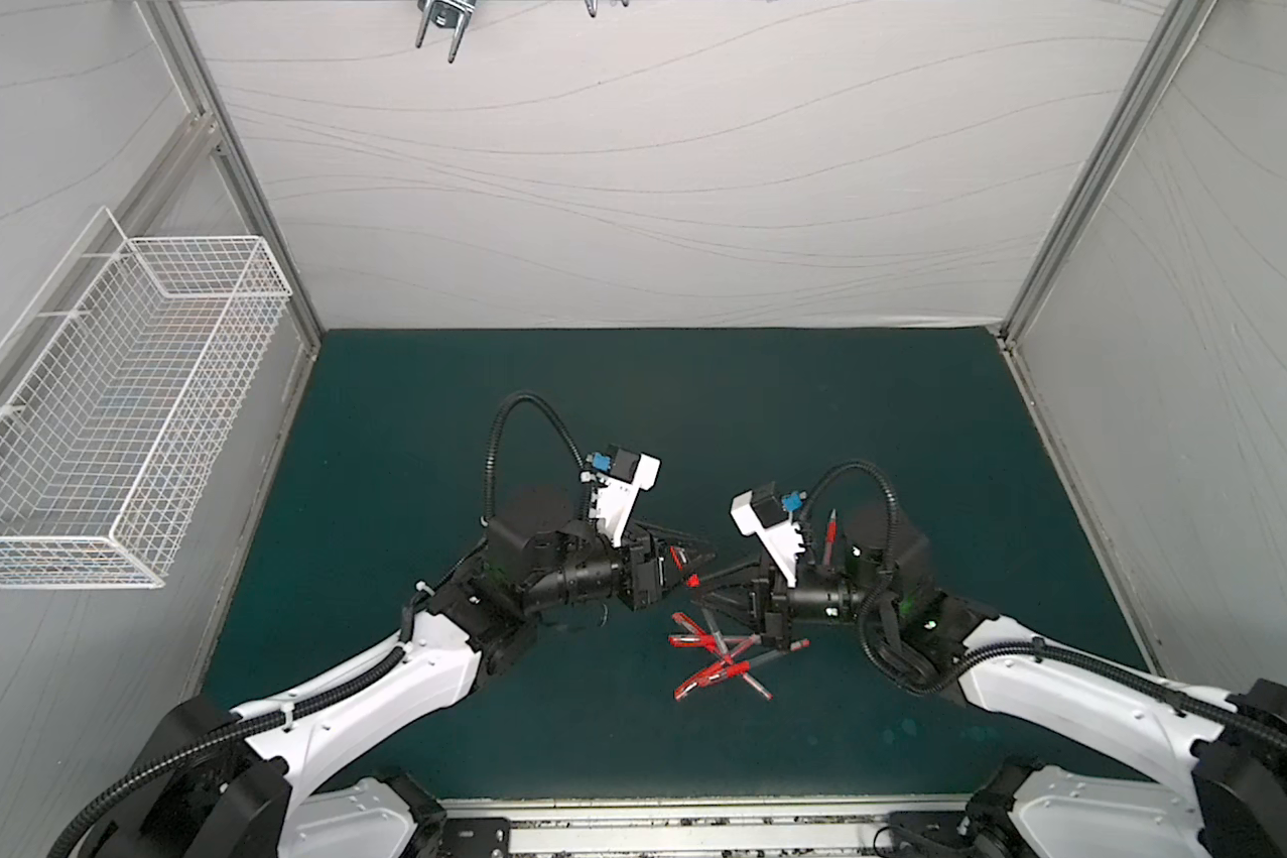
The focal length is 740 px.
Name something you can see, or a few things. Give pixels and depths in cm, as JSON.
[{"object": "white wire basket", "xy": [78, 455], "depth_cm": 69.0}]
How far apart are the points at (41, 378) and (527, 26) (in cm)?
62.4
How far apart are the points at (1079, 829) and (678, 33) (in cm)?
89.4
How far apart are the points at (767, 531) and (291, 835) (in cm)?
43.8
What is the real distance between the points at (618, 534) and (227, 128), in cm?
75.9
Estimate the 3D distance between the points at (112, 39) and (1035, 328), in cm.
134.0
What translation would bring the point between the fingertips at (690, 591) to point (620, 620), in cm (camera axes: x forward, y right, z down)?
-4.1, -7.1, 1.7
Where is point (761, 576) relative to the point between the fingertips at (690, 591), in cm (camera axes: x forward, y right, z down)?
-4.8, 6.4, -2.7
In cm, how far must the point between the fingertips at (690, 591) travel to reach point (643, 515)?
11.3
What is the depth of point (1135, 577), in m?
1.004
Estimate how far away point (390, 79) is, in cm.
92.7
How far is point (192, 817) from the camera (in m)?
0.449
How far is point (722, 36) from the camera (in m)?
0.894
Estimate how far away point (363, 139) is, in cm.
100.3
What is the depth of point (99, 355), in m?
0.733
